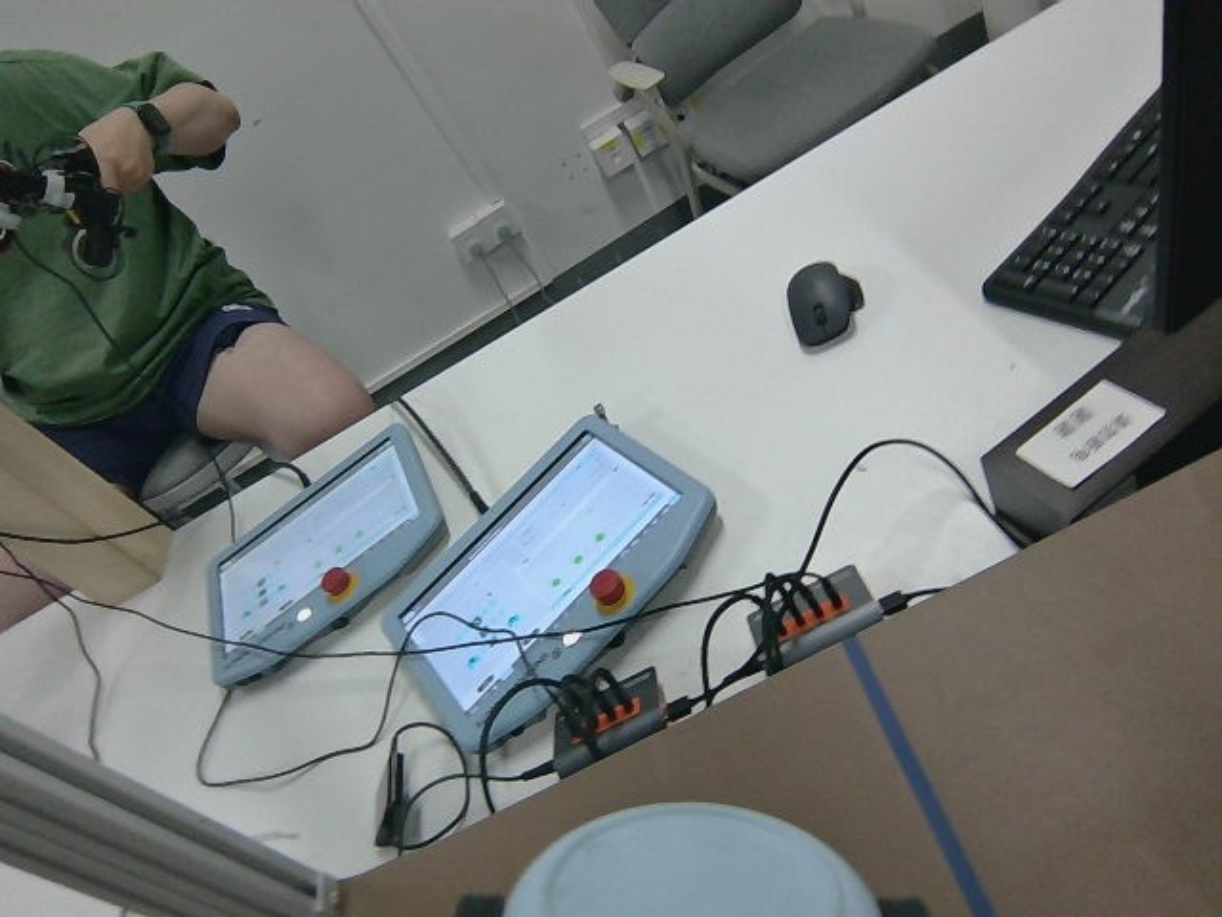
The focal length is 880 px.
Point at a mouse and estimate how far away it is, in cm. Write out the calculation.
Pixel: (825, 297)
Opposite edges: (791, 311), (861, 291)
Apparent size = sqrt((861 - 791)**2 + (311 - 291)**2) = 73 px
Actual size ~ 7.3 cm
Distance = focal length * actual size / apparent size = 880 * 7.3 / 73 = 88.0 cm
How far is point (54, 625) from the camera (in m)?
1.233
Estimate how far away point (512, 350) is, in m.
1.120
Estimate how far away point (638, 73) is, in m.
1.816
